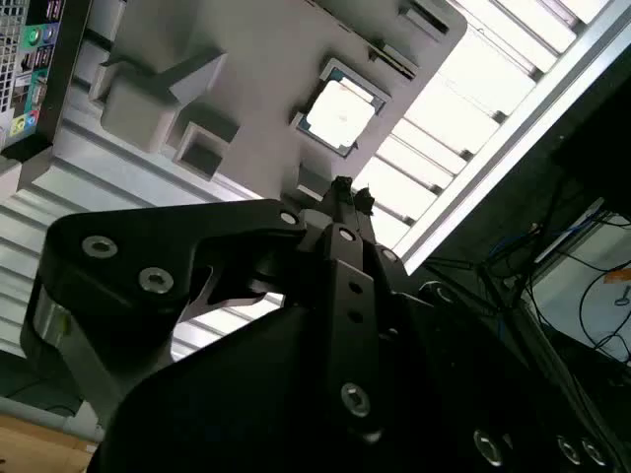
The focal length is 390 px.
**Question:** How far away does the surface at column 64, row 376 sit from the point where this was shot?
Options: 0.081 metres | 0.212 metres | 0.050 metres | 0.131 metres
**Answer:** 0.081 metres

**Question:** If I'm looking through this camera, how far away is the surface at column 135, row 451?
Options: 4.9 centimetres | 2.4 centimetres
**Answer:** 4.9 centimetres

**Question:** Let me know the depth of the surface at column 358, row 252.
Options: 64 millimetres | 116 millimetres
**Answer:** 116 millimetres

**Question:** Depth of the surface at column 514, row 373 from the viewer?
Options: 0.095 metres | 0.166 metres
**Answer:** 0.095 metres

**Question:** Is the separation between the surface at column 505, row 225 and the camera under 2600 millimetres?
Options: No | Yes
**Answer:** Yes

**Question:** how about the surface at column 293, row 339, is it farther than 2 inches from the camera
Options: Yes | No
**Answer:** Yes

